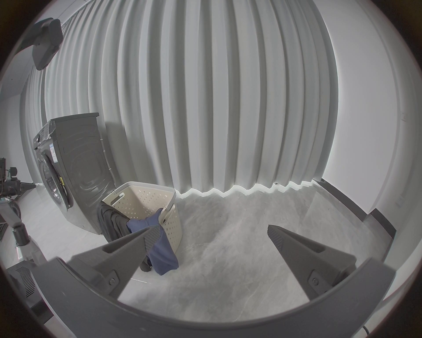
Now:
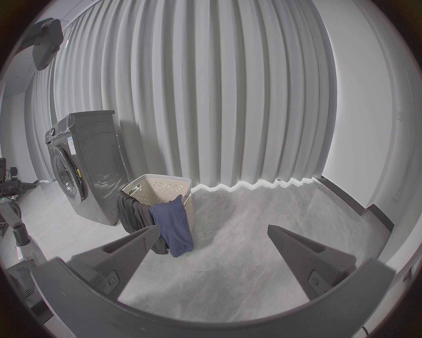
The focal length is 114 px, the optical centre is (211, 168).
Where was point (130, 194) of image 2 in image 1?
[112, 204]
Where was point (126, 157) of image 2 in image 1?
[114, 161]
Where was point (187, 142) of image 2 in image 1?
[175, 144]
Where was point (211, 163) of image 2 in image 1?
[202, 167]
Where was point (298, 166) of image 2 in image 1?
[297, 169]
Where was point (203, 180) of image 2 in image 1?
[195, 184]
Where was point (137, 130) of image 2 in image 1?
[123, 132]
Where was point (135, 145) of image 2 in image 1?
[122, 149]
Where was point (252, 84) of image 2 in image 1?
[247, 79]
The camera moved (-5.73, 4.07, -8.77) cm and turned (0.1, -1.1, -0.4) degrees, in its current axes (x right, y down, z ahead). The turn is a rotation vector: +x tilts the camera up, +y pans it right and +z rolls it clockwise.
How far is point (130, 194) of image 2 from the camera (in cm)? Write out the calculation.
In image 1: (112, 204)
Lens distortion: too large to triangulate
Depth: about 60.1 cm
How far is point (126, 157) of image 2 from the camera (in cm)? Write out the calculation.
In image 1: (114, 161)
Lens distortion: too large to triangulate
Depth: about 98.9 cm
